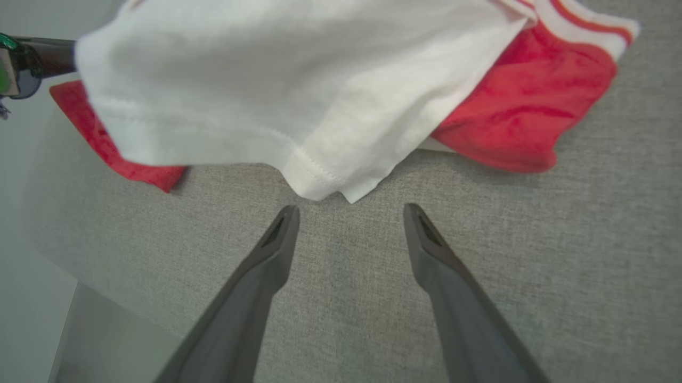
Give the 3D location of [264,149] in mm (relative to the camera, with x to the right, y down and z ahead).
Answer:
(-33, -18, 113)

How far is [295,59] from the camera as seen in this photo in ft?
0.293

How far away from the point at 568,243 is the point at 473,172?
0.150 ft

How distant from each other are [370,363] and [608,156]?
0.457 ft

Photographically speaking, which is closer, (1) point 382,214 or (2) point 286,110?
(2) point 286,110

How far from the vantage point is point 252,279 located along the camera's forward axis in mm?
72

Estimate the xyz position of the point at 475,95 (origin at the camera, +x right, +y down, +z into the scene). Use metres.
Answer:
(0.053, -0.037, 0.101)

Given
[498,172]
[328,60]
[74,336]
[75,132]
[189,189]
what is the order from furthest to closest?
[74,336] > [75,132] > [189,189] > [498,172] > [328,60]

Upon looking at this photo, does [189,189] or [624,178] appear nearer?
[624,178]

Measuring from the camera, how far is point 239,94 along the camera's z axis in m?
0.092

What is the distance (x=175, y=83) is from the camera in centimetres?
7.7

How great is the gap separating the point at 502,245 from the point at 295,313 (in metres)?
0.111

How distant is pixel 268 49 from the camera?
8.2cm

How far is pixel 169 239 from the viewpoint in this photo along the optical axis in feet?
0.647

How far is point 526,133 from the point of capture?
0.085m

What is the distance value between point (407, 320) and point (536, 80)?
0.374 feet

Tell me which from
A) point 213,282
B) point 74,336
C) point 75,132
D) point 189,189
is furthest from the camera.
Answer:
point 74,336

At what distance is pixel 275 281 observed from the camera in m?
0.081

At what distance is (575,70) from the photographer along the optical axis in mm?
91

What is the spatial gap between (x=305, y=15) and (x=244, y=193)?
0.392 feet

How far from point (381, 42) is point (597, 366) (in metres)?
0.147

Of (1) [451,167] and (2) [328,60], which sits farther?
(1) [451,167]

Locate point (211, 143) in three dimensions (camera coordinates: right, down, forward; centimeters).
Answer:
(-4.6, -1.7, 9.2)
